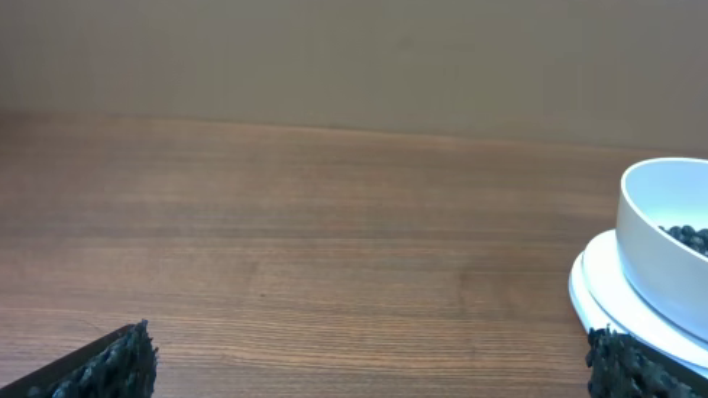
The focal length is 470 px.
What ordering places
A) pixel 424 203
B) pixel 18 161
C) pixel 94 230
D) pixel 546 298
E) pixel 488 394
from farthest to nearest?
pixel 18 161, pixel 424 203, pixel 94 230, pixel 546 298, pixel 488 394

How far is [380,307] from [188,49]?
41.7 centimetres

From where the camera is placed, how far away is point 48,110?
0.63 meters

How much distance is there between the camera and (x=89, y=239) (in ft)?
1.31

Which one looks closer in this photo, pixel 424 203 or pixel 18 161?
pixel 424 203

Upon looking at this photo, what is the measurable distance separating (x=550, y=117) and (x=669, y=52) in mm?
159

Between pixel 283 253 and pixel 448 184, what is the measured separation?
204 millimetres

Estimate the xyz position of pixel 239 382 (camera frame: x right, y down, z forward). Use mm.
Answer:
(-68, 110, 287)

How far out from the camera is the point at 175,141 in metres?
0.56

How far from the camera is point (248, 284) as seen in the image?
1.182 feet

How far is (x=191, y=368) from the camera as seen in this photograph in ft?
0.97

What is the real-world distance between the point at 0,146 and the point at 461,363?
21.14 inches

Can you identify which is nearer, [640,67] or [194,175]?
[194,175]

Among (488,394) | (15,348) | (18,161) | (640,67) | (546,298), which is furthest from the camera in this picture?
(640,67)

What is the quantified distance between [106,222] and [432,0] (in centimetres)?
41.2

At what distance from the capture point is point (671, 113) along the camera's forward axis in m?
0.59

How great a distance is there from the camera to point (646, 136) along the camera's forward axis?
60.8 cm

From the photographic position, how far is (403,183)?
50.3 centimetres

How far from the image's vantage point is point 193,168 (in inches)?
20.12

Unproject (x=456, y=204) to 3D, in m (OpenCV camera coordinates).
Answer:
(0.104, 0.006, 0.470)

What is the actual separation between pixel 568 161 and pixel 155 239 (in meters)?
0.47

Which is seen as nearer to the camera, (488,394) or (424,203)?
(488,394)

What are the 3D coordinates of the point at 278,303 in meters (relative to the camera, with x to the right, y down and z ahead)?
(-0.054, 0.075, 0.345)
